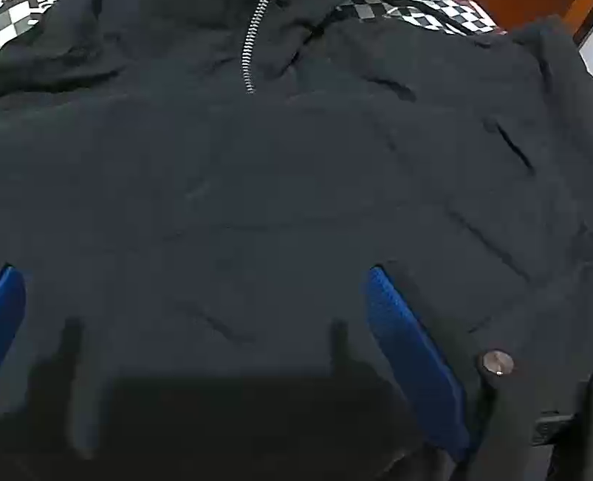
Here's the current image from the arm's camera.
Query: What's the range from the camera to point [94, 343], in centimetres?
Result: 16cm.
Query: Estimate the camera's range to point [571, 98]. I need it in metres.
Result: 0.33m.
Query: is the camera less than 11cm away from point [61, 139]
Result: Nope.
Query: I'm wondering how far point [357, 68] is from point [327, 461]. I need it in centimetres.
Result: 23cm.
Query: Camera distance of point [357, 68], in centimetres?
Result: 28cm.
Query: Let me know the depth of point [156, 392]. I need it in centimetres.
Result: 15cm.
